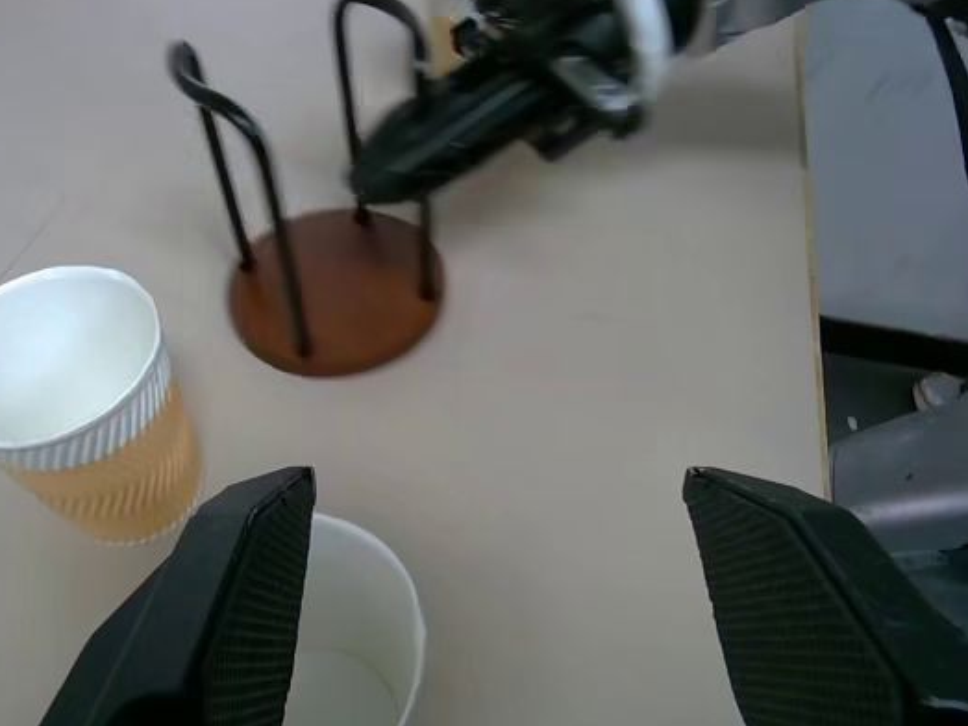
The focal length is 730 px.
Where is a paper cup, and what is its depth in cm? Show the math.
Pixel: (47, 375)
Edge pixels: (20, 483), (154, 303)
Apparent size = √((154 - 20)² + (483 - 303)²) = 224 px
Real size ≈ 7.2 cm
Distance = focal length · real size / apparent size = 730 · 7.2 / 224 = 23.5 cm
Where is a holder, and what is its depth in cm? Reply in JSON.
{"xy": [365, 302], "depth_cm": 34.5}
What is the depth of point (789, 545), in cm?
7.5
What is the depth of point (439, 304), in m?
0.347
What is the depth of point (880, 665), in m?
0.061
